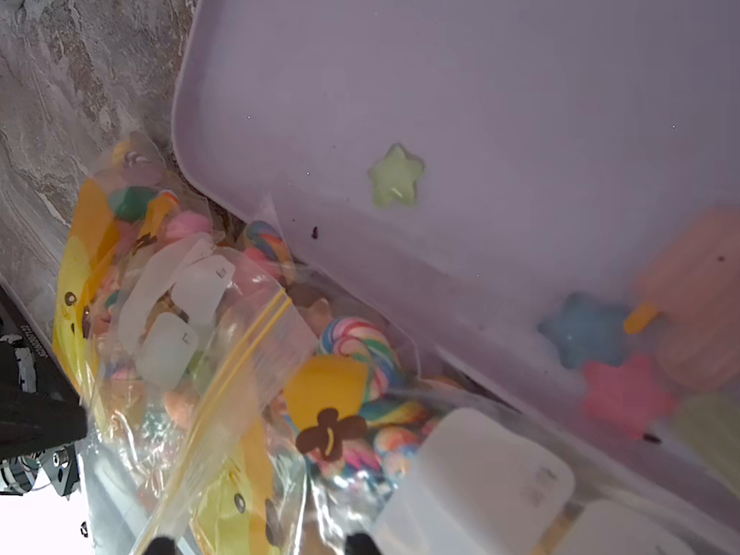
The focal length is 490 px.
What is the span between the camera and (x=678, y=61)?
0.149 meters

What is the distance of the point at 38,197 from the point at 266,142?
0.248m

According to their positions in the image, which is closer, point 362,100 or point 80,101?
point 362,100

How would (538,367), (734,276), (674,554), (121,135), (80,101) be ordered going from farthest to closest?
(80,101), (121,135), (538,367), (734,276), (674,554)

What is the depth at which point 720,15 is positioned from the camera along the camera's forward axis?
0.145 meters

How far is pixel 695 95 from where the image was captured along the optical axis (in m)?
0.147

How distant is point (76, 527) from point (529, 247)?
1.169ft

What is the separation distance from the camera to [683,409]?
0.491 feet

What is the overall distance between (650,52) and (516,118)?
34 millimetres

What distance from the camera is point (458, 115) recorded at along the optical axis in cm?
17.7

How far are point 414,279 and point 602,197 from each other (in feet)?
0.198

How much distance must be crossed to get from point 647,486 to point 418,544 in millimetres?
51

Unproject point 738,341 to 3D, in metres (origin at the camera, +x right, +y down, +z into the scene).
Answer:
(0.086, 0.015, 0.144)

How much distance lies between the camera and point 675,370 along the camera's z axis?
0.150m

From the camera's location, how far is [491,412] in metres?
0.137

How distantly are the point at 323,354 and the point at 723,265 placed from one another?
105mm

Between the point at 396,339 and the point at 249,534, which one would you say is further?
the point at 249,534

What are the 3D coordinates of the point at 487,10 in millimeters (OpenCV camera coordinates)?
(35, -79, 171)

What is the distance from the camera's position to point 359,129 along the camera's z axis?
195 millimetres

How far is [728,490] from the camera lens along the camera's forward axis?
14.6 cm

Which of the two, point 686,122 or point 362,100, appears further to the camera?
point 362,100

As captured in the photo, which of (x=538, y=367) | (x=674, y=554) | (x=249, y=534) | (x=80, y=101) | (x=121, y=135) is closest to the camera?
(x=674, y=554)

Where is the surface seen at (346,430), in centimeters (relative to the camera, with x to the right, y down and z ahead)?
(-0.8, 4.0, 13.8)
